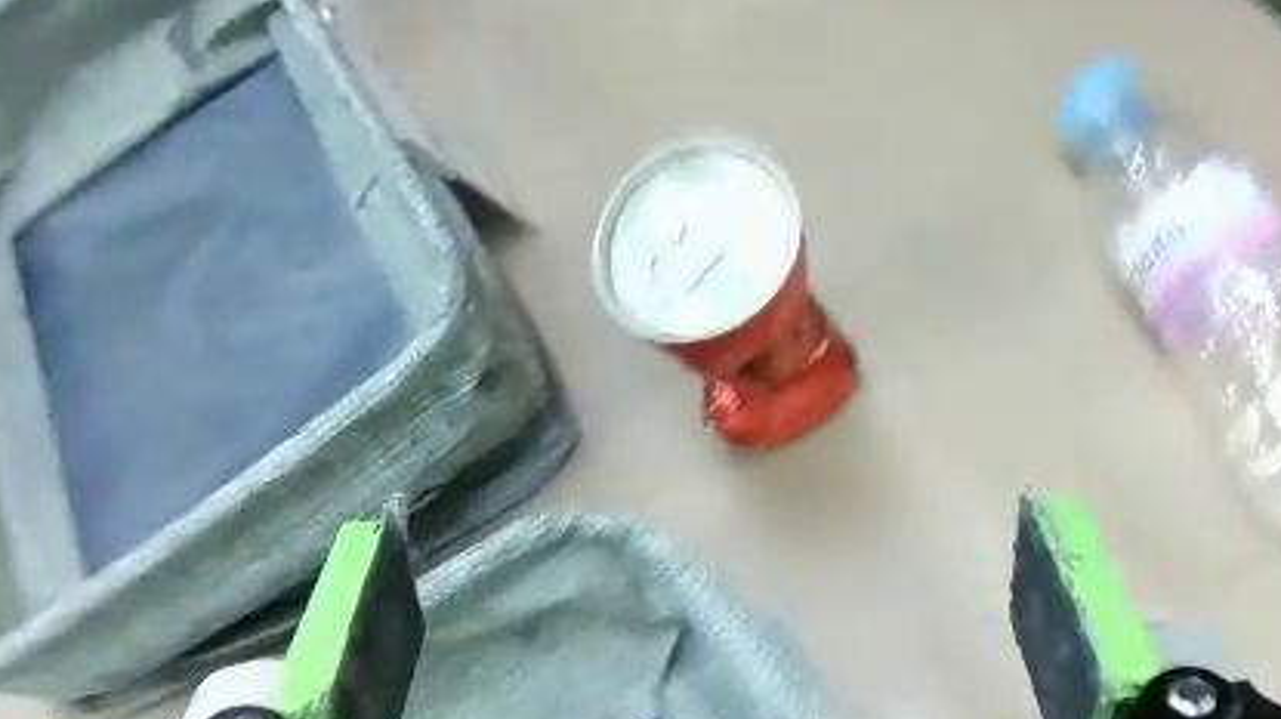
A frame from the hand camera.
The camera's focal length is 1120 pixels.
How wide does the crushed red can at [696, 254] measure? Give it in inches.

1.8

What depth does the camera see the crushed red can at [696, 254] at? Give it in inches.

10.6

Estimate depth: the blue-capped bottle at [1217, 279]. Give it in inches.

12.4

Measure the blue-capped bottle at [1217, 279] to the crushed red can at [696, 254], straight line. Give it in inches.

6.5

